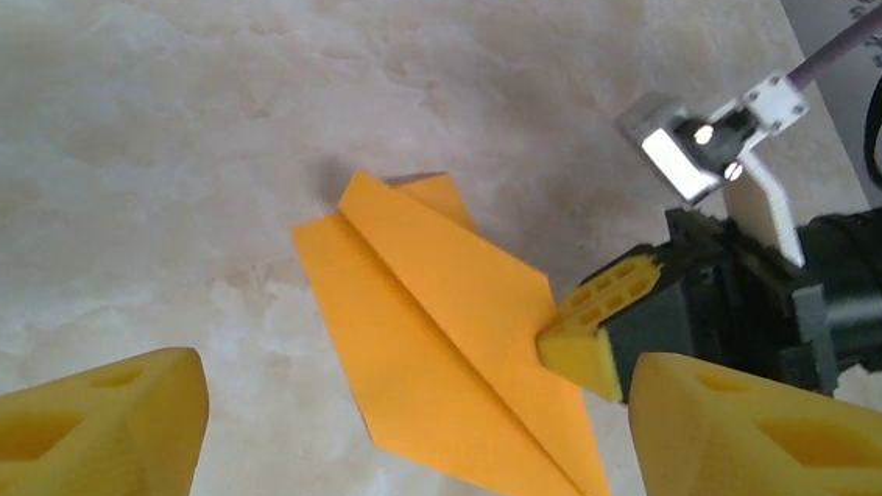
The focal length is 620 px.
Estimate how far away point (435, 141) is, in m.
0.331
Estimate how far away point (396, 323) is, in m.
0.280
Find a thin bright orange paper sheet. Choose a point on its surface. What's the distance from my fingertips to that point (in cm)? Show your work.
Where the fingertips would meet: pixel (418, 382), depth ≈ 9.4 cm
Thin bright orange paper sheet: pixel (435, 315), depth ≈ 27.3 cm
Ahead = object depth - fingertip depth = 27.3 - 9.4 = 17.9 cm
Right of the fingertips ≈ 0.9 cm
Down from the fingertips ≈ 3.6 cm
Distance = sqrt(ahead^2 + right^2 + down^2) = sqrt(17.9^2 + 0.9^2 + 3.6^2) = 18.3 cm
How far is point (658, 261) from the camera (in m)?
0.260
